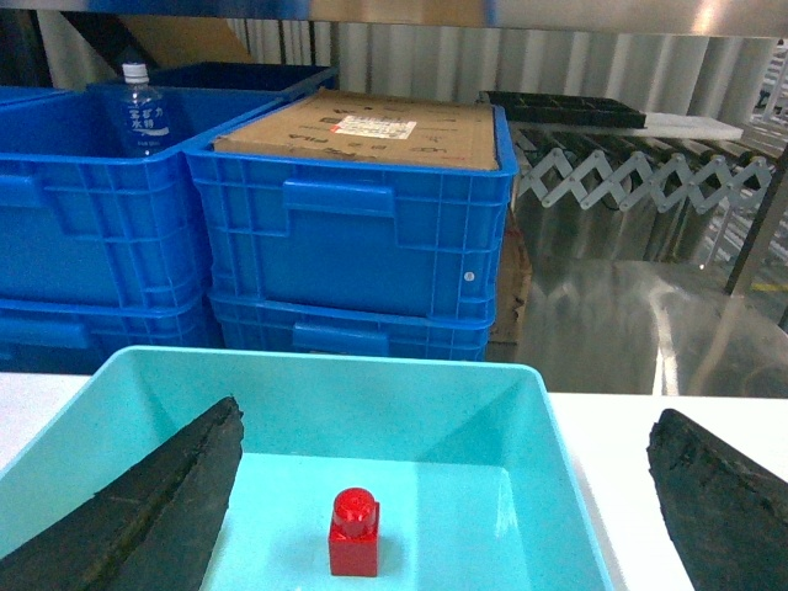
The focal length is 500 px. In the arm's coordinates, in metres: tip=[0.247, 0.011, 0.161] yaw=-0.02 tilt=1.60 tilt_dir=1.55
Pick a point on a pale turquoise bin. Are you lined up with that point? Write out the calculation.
Pale turquoise bin: pixel (456, 446)
Where the gripper would land if it went straight down: below the image
Gap right in the image ≈ 0.036 m
Gap up in the image ≈ 0.219 m
Image right, in the arm's axes = (cos(yaw), sin(yaw)) = (cos(-0.02), sin(-0.02)) = (1.000, -0.020)
Image up, in the arm's axes = (-sin(yaw), cos(yaw)) = (0.020, 1.000)
Move = gap right * image right + gap up * image up = 0.036 * (1.000, -0.020) + 0.219 * (0.020, 1.000) = (0.040, 0.218) m
Goal = tip + move = (0.247, 0.011) + (0.040, 0.218) = (0.287, 0.229) m
Distance to move = sqrt(0.040^2 + 0.218^2) = 0.222 m
Lined up (within 0.02 m)? 0.222 >= 0.02, so no
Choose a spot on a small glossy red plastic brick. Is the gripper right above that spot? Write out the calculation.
Small glossy red plastic brick: pixel (357, 510)
Where the gripper would land if it went straight down: below the image
Gap right in the image ≈ -0.035 m
Gap up in the image ≈ 0.130 m
Image right, in the arm's axes = (cos(yaw), sin(yaw)) = (cos(-0.02), sin(-0.02)) = (1.000, -0.020)
Image up, in the arm's axes = (-sin(yaw), cos(yaw)) = (0.020, 1.000)
Move = gap right * image right + gap up * image up = -0.035 * (1.000, -0.020) + 0.130 * (0.020, 1.000) = (-0.032, 0.131) m
Goal = tip + move = (0.247, 0.011) + (-0.032, 0.131) = (0.215, 0.142) m
Distance to move = sqrt((-0.032)^2 + 0.131^2) = 0.135 m
Lined up (within 0.02 m)? 0.135 >= 0.02, so no
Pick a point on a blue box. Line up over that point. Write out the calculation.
Blue box: pixel (384, 239)
Where the gripper would land if it went straight down: below the image
Gap right in the image ≈ -0.029 m
Gap up in the image ≈ 0.379 m
Image right, in the arm's axes = (cos(yaw), sin(yaw)) = (cos(-0.02), sin(-0.02)) = (1.000, -0.020)
Image up, in the arm's axes = (-sin(yaw), cos(yaw)) = (0.020, 1.000)
Move = gap right * image right + gap up * image up = -0.029 * (1.000, -0.020) + 0.379 * (0.020, 1.000) = (-0.021, 0.380) m
Goal = tip + move = (0.247, 0.011) + (-0.021, 0.380) = (0.226, 0.391) m
Distance to move = sqrt((-0.021)^2 + 0.380^2) = 0.381 m
Already lined up (within 0.02 m)? 0.381 >= 0.02, so no
